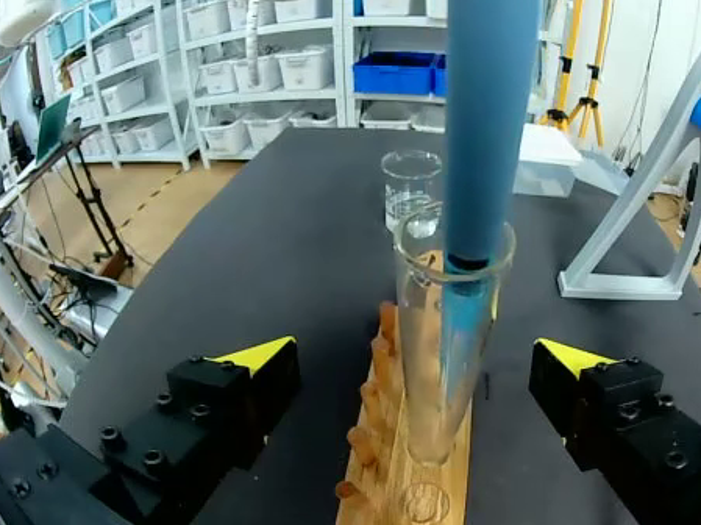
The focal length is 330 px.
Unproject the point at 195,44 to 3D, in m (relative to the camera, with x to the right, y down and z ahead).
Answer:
(-1.097, -1.337, 1.635)

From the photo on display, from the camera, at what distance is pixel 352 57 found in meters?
1.511

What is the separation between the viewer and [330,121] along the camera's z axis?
6.026ft

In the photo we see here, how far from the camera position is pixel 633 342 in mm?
219

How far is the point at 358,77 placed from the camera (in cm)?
154.8

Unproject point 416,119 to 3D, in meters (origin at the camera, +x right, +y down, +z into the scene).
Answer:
(0.373, -0.855, 1.816)

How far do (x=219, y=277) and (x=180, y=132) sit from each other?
7.895ft

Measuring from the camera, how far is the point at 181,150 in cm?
226.9

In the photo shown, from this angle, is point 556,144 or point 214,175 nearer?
point 556,144

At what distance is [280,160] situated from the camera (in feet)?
1.816

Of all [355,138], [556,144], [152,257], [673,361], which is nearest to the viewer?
[673,361]

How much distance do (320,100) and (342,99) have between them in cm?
41.9

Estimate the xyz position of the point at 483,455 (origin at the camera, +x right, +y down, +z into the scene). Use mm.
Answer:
(84, 139, 190)

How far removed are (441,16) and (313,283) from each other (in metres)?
1.535

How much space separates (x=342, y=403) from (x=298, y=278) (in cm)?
14.4

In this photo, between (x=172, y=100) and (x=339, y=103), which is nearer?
(x=339, y=103)

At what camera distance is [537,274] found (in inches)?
11.99

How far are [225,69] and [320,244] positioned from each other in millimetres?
2025

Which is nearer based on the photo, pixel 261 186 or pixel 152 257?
pixel 261 186

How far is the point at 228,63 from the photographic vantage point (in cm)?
174.4

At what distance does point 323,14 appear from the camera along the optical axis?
59.63 inches

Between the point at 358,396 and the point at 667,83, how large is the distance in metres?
2.779

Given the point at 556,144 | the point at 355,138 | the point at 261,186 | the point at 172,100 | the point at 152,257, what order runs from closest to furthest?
1. the point at 556,144
2. the point at 261,186
3. the point at 355,138
4. the point at 152,257
5. the point at 172,100
